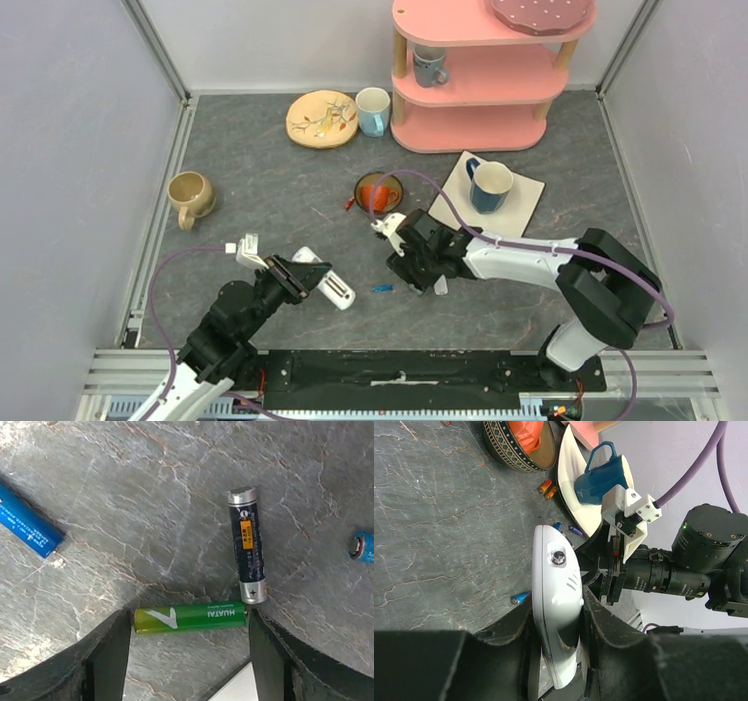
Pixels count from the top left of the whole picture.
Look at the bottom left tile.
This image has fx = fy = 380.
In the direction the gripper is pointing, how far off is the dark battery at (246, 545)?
0.9 cm.
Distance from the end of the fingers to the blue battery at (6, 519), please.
7.5 cm.
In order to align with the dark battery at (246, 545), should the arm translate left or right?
Right.
